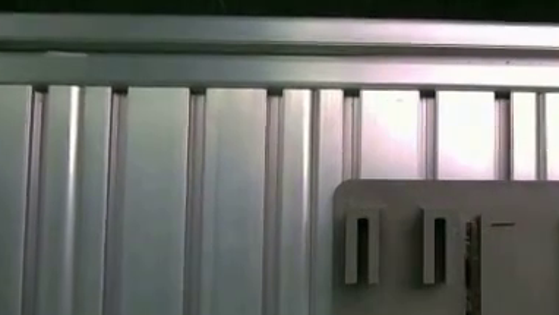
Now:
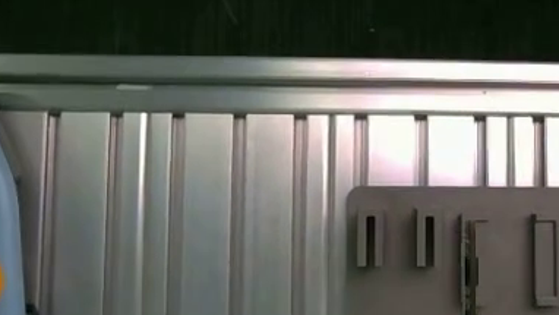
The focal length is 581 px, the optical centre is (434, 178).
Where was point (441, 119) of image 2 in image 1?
[453, 95]
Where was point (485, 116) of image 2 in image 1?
[508, 92]
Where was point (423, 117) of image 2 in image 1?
[431, 93]
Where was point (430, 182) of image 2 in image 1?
[440, 175]
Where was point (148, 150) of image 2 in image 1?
[80, 133]
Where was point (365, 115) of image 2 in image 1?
[356, 90]
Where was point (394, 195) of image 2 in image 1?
[394, 191]
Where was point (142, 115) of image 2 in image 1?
[73, 89]
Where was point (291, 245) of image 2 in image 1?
[263, 255]
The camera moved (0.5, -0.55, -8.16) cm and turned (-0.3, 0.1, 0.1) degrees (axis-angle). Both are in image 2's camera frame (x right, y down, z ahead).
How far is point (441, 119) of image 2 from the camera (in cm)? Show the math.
Match in image 1: (453, 95)
Lens distortion: small
Without the rotation = (453, 95) rotated by (0.3, -0.1, -0.1) degrees = (452, 92)
Parallax in y = 92 - 119 = -27 px
Pixels from centre = 92 - 178 = -86 px
Depth = (focal length * move down - pixels from centre * move ahead) / parallax = (581 * (-0.55) - (-86) * (-8.16)) / (-27) = (-319.55 - 701.76) / (-27) = -1021.31 / (-27) = 37.8 cm
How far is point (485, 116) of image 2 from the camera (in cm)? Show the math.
Match in image 1: (508, 92)
Lens distortion: small
Without the rotation = (508, 92) rotated by (0.3, -0.1, -0.1) degrees = (507, 89)
Parallax in y = 89 - 116 = -27 px
Pixels from centre = 89 - 178 = -89 px
Depth = (focal length * move down - pixels from centre * move ahead) / parallax = (581 * (-0.55) - (-89) * (-8.16)) / (-27) = (-319.55 - 726.24) / (-27) = -1045.79 / (-27) = 38.7 cm
